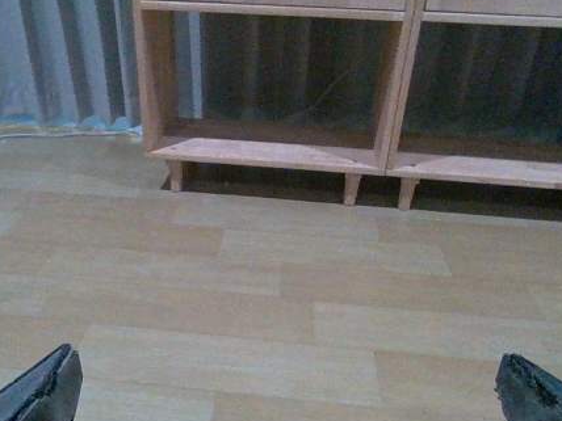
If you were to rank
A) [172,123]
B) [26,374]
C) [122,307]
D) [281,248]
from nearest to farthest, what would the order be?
1. [26,374]
2. [122,307]
3. [281,248]
4. [172,123]

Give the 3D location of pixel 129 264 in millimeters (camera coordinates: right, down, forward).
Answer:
(-311, 110, 1049)

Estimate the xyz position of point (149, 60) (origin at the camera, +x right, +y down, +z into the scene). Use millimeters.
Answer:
(-309, -348, 1236)

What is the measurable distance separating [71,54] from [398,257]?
1173mm

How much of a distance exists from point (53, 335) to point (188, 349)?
232 millimetres

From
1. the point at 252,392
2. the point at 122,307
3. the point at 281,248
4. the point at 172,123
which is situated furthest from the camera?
the point at 172,123

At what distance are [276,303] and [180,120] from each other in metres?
0.781

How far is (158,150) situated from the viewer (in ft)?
4.380

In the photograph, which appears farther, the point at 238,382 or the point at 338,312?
the point at 338,312

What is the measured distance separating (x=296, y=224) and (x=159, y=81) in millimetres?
498

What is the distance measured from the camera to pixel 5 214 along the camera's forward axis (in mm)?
1213

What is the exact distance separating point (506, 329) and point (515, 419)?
929mm

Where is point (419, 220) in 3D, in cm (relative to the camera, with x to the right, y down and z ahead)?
(33.1, 2.7, 129.0)

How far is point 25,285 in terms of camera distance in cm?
96.1

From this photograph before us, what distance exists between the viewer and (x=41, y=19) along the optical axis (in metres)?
1.563

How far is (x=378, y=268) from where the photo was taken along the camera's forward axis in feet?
3.571

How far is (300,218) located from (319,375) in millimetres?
520

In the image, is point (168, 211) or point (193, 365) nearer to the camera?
point (193, 365)

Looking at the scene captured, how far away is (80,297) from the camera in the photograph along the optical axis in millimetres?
940

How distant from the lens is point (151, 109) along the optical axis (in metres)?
1.294

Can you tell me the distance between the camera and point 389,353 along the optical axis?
86.5 centimetres

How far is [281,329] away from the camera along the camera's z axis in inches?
35.46
